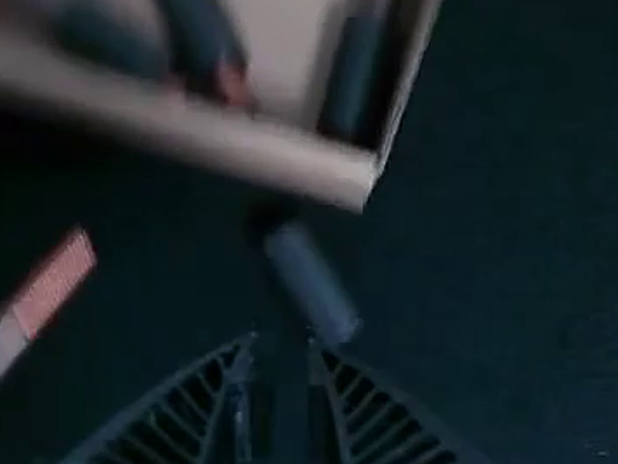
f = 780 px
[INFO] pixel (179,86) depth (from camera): 23.4 centimeters
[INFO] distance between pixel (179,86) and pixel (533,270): 12.0 centimeters
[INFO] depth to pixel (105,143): 24.3 centimeters
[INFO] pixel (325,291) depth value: 23.3 centimeters
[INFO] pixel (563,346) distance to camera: 23.5 centimeters
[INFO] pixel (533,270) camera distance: 23.7 centimeters
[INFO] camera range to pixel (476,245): 23.9 centimeters
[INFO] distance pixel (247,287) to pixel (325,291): 2.4 centimeters
